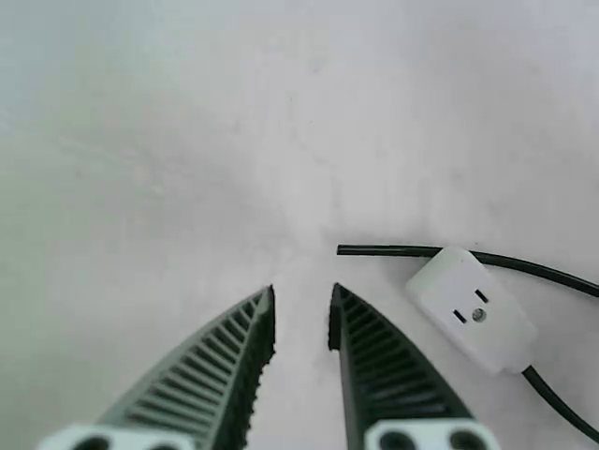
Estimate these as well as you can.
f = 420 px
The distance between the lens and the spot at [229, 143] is 18 centimeters.
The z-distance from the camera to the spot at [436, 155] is 18 centimeters.
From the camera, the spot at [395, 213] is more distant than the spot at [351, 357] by 8 centimeters.
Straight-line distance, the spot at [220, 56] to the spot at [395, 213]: 10 centimeters.
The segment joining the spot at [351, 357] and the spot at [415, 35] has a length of 14 centimeters.
